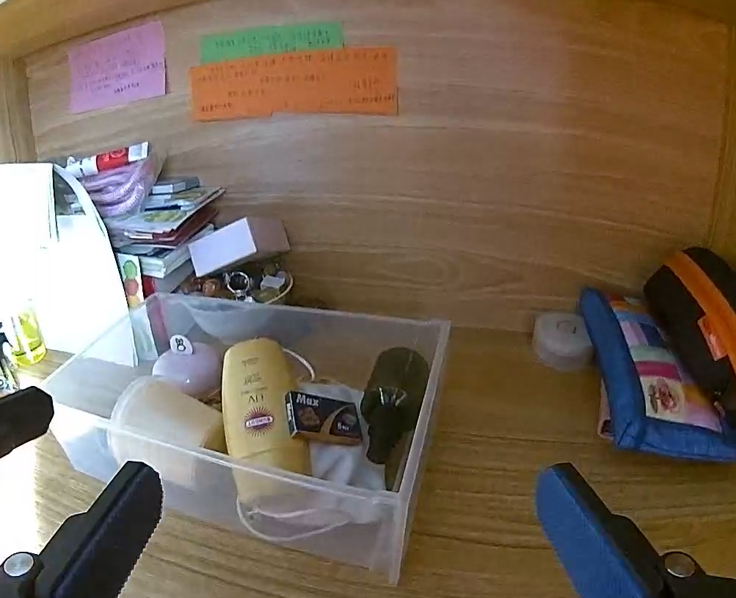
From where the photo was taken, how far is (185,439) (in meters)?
0.24

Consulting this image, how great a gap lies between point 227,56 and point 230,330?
0.877 ft

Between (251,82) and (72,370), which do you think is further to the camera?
(251,82)

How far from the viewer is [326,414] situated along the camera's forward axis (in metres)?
0.26

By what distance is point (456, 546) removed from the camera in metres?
0.23

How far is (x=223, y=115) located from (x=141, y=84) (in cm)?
11.1

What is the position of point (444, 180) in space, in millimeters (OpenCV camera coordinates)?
(70, -110, 404)

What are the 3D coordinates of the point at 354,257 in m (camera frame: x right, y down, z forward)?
(-0.013, -0.041, 0.454)

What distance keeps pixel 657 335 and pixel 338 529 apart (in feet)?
0.95

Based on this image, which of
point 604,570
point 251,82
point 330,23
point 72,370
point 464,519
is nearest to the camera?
point 604,570

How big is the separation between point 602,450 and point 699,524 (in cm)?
10.0

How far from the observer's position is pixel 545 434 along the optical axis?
1.042 ft

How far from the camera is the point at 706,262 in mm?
291

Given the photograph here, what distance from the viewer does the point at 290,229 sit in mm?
454

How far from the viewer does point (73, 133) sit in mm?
442

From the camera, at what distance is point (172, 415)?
24.9cm

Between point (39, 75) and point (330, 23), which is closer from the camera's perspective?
point (330, 23)

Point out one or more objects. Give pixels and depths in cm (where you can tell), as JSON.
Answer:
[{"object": "clear plastic bin", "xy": [406, 516]}, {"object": "yellow sunscreen bottle", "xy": [260, 409], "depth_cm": 24.7}, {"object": "small round jar", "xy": [563, 336], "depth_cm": 39.4}, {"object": "pale lidded cup", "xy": [164, 417], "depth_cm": 24.7}, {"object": "blue pouch", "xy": [648, 391], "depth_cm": 26.5}, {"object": "dark bottle", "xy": [391, 398], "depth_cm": 28.5}]
